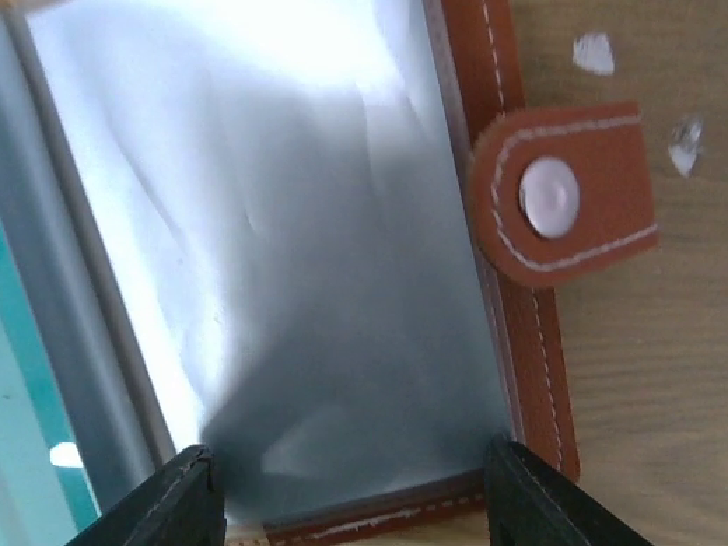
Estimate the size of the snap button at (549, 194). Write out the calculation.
Physical span ≈ 1.2 cm
Edge pixels: (549, 157), (549, 238)
Span in pixels = 238 - 157 = 81 px
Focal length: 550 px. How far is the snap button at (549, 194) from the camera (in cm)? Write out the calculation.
Distance from the camera = focal length * physical span / span in pixels = 550 * 1.2 / 81 = 8.1 cm
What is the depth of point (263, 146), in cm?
8.8
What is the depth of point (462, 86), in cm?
8.7
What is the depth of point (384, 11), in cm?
8.4
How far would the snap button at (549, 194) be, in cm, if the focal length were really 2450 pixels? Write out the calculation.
Distance from the camera = focal length * physical span / span in pixels = 2450 * 1.2 / 81 = 36.3 cm
